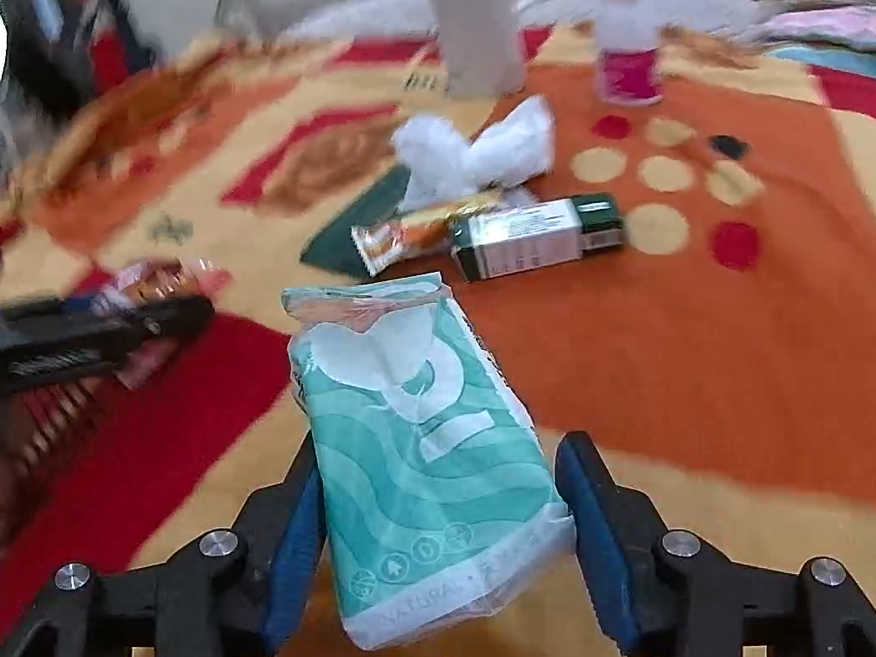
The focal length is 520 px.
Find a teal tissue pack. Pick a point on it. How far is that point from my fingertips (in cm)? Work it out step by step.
Where the fingertips would meet: pixel (442, 455), depth ≈ 12.9 cm
Teal tissue pack: pixel (427, 456), depth ≈ 10.5 cm
Forward = object depth - fingertip depth = 10.5 - 12.9 = -2.4 cm
Right of the fingertips ≈ -0.3 cm
Down from the fingertips ≈ -0.7 cm
Distance = sqrt(forward^2 + right^2 + down^2) = sqrt((-2.4)^2 + (-0.3)^2 + (-0.7)^2) = 2.5 cm
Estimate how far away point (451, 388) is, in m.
0.118
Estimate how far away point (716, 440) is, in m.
0.148
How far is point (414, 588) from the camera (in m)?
0.086
